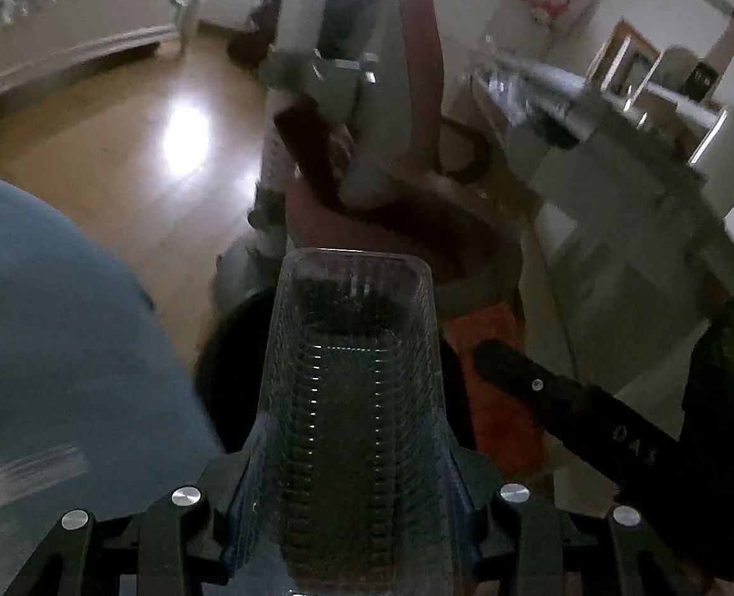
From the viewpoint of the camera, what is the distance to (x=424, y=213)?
595 millimetres

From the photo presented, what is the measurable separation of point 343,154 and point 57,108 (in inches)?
61.26

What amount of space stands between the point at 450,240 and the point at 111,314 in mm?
506

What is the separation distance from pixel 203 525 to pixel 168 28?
271.0 cm

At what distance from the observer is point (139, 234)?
0.926 m

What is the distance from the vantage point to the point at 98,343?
0.447 feet

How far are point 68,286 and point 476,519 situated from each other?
0.190 meters

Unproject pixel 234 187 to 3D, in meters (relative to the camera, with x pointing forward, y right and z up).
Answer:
(1.252, -0.455, 0.390)

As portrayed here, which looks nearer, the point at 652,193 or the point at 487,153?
the point at 652,193

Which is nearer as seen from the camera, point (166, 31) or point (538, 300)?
point (538, 300)

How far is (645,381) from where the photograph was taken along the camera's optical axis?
474mm

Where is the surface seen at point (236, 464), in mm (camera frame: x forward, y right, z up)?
(86, -32, -41)

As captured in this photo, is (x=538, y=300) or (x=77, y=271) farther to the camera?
(x=538, y=300)

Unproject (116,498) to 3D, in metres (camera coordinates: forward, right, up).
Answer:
(0.102, -0.088, -0.069)

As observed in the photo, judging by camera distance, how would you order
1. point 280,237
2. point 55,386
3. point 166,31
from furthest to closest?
point 166,31 → point 280,237 → point 55,386

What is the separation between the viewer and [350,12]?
215.4 cm

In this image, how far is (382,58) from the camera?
0.420 metres

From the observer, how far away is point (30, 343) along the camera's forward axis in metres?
0.119

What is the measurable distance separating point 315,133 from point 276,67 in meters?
0.155

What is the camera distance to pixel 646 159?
0.840 ft

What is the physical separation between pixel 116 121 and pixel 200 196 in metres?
0.648

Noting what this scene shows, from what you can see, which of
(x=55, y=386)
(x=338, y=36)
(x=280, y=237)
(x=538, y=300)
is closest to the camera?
(x=55, y=386)

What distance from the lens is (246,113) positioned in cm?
170.6
